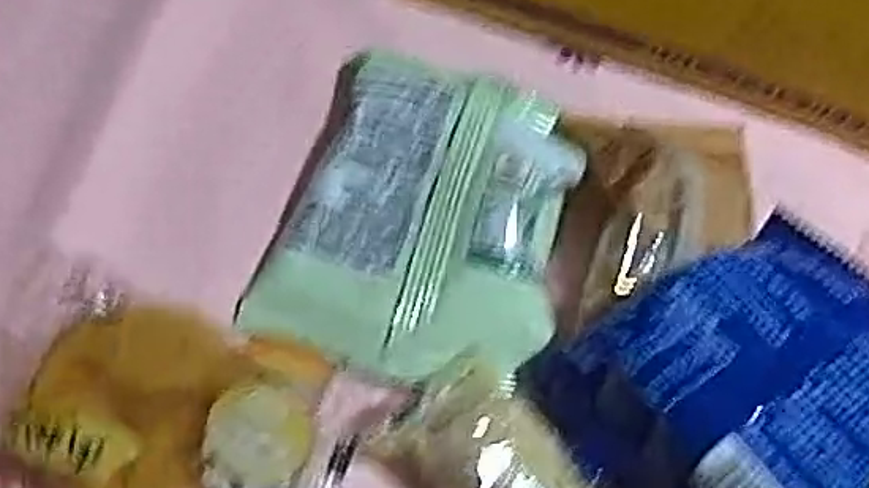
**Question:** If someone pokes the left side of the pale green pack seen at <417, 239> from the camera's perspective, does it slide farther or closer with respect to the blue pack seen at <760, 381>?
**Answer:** Closer

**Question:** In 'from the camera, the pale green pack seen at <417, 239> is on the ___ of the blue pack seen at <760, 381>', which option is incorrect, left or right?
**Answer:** Right

